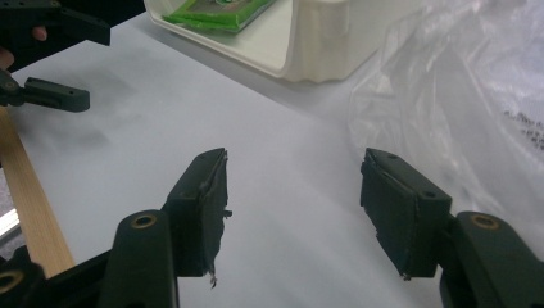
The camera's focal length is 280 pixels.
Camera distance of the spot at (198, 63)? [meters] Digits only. 0.299
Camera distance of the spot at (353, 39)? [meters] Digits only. 0.211
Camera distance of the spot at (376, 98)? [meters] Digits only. 0.201
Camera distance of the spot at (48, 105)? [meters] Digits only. 0.219
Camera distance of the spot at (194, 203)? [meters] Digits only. 0.070
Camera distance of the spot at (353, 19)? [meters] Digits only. 0.193
